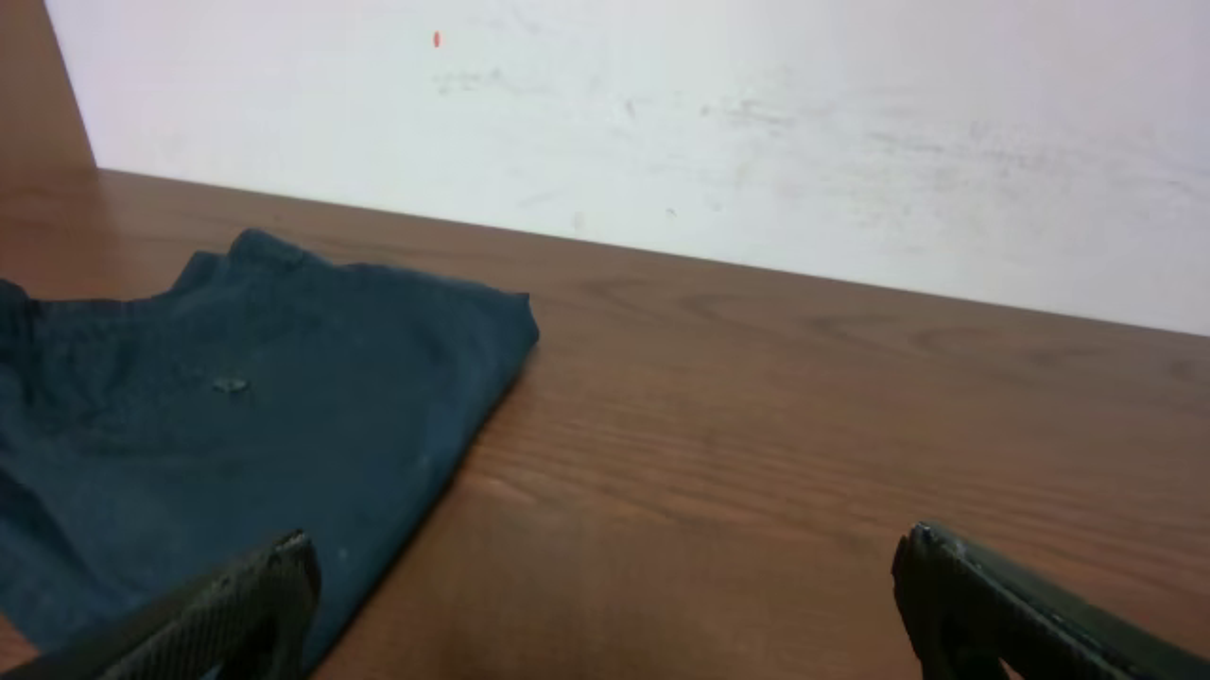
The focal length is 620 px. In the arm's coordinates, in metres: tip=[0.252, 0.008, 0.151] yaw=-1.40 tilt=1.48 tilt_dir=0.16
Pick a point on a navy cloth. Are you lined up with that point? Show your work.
Navy cloth: pixel (237, 408)
Spot straight below the gripper: below the image
Gap right in the image ~ -0.168 m
Gap up in the image ~ 0.180 m
Image right, in the arm's axes = (cos(yaw), sin(yaw)) = (cos(-1.40), sin(-1.40)) = (0.170, -0.985)
Image up, in the arm's axes = (-sin(yaw), cos(yaw)) = (0.985, 0.170)
Move = gap right * image right + gap up * image up = -0.168 * (0.170, -0.985) + 0.180 * (0.985, 0.170) = (0.149, 0.196) m
Goal = tip + move = (0.252, 0.008) + (0.149, 0.196) = (0.401, 0.204) m
Length of the move = sqrt(0.149**2 + 0.196**2) = 0.246 m
Lined up (within 0.02 m)? 0.246 >= 0.02, so no
